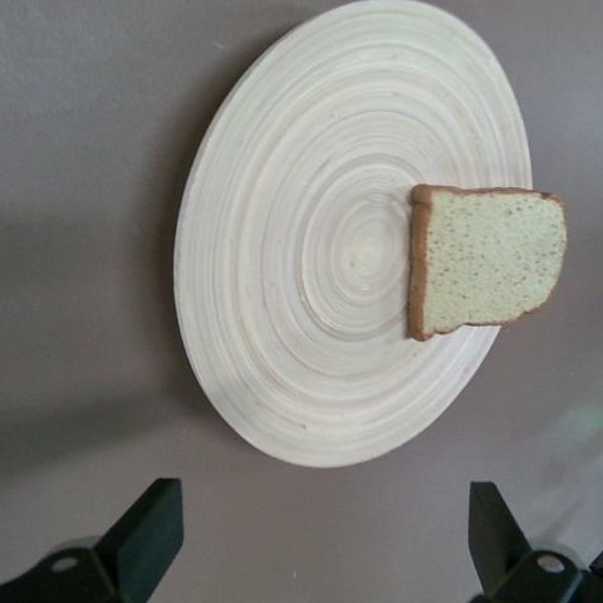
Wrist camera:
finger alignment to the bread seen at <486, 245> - 10.8 cm to the right, 9.0 cm up
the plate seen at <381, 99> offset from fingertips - 2.4 cm to the right, 17.6 cm up, 14.7 cm forward
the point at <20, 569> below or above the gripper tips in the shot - below
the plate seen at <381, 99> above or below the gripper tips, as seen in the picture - above
